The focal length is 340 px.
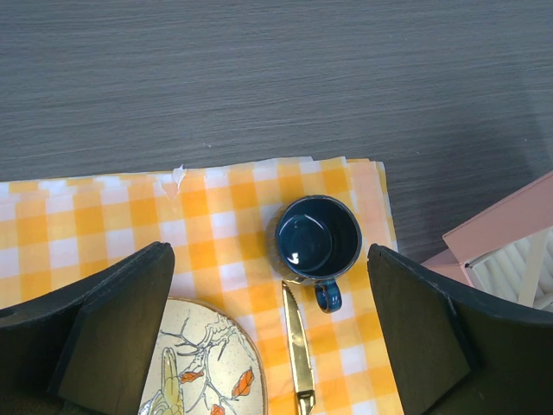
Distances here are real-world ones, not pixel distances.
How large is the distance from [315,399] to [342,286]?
109 mm

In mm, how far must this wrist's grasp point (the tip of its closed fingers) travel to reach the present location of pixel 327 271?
179

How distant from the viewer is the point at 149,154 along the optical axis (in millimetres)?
346

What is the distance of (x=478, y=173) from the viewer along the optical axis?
0.403m

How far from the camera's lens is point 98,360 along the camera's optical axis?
0.086 m

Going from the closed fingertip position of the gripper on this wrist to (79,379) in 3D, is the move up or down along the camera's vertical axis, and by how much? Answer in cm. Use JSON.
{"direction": "down", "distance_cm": 2.1}

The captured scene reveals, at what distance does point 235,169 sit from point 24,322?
29.8cm

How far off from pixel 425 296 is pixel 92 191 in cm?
32.4

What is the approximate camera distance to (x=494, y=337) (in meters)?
0.065

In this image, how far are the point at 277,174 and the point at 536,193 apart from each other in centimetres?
22.3

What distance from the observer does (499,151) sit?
0.415 metres

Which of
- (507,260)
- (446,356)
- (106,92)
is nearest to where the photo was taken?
(446,356)

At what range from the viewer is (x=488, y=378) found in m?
0.068

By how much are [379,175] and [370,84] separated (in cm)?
11.6

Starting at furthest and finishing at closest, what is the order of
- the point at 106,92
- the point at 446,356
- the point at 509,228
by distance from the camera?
the point at 106,92, the point at 509,228, the point at 446,356

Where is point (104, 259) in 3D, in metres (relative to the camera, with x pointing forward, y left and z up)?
(0.317, 0.163, -0.047)

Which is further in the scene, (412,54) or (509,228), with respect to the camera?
(412,54)

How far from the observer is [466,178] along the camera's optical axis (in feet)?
1.309

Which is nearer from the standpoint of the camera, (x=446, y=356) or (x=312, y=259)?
(x=446, y=356)

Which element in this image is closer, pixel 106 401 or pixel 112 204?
pixel 106 401

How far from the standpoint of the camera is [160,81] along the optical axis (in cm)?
36.5

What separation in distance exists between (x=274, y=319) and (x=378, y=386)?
12.2 cm

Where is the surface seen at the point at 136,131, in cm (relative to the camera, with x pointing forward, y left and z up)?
(34.9, 14.6, 8.0)

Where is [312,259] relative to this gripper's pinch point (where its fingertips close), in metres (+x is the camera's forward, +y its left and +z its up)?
(0.195, -0.039, -0.033)

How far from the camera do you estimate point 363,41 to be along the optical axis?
0.418 m

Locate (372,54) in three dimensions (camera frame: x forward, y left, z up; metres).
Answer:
(0.416, -0.118, 0.190)

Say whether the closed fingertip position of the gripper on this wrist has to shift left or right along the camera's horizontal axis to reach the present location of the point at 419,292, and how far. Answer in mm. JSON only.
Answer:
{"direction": "right", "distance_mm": 45}
